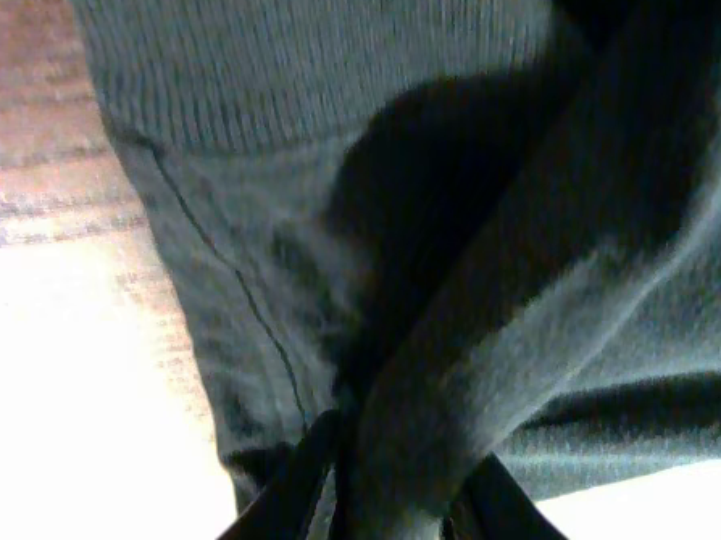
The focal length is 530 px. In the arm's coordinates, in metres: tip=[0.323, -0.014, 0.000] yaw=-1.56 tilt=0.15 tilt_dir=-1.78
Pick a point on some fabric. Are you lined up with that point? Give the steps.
Fabric: pixel (526, 192)
Going straight down, the gripper lands at: (384, 392)
Gap right in the picture ≈ 0.022 m
Gap up in the picture ≈ 0.043 m
Picture right, in the arm's axes = (cos(yaw), sin(yaw)) = (cos(-1.56), sin(-1.56)) = (0.011, -1.000)
Picture up, in the arm's axes = (-sin(yaw), cos(yaw)) = (1.000, 0.011)
Move = gap right · picture right + gap up · picture up = 0.022 · (0.011, -1.000) + 0.043 · (1.000, 0.011) = (0.043, -0.022) m
New position = tip + move = (0.323, -0.014) + (0.043, -0.022) = (0.366, -0.036) m
Distance to move = √(0.043² + (-0.022)²) = 0.048 m
Lined up (within 0.02 m)? 0.048 ≥ 0.02, so no
